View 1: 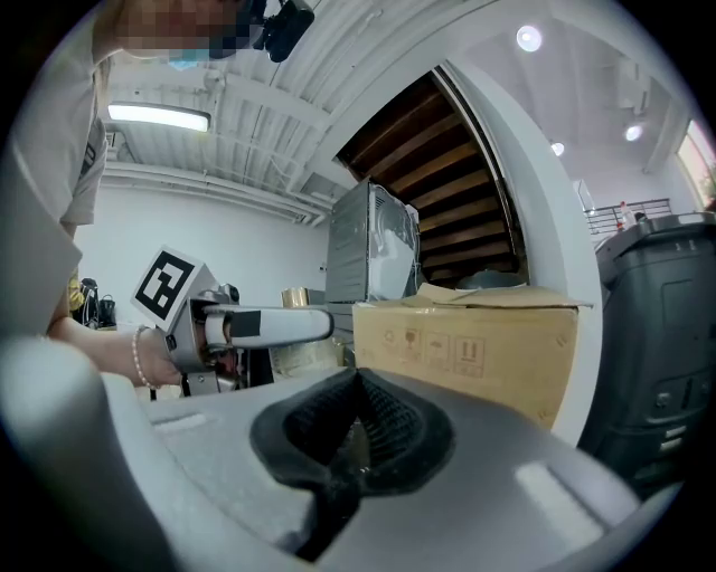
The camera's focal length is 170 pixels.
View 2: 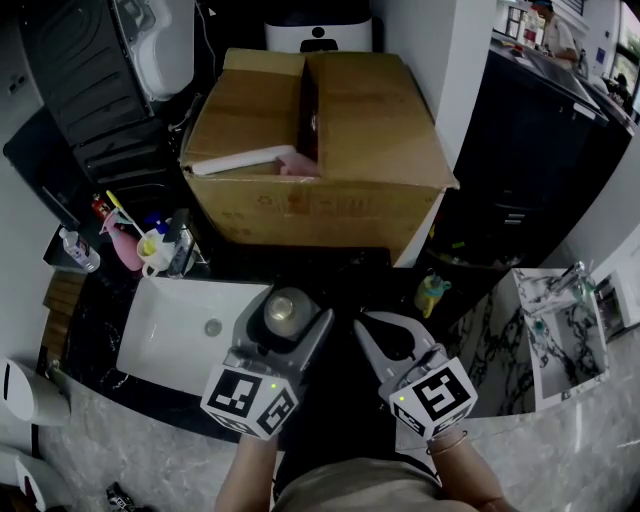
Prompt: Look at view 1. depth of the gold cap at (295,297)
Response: 16.4cm

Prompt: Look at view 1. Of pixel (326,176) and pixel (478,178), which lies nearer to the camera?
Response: pixel (478,178)

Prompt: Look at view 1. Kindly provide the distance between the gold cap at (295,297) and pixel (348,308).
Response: 85.2cm

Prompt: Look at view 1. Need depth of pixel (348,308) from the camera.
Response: 100.6cm

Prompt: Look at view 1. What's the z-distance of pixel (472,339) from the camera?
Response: 24.1cm

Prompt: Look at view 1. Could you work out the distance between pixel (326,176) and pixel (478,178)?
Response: 159.9cm

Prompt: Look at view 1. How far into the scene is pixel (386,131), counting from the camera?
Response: 121.1cm

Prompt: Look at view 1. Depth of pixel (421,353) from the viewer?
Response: 31.6cm

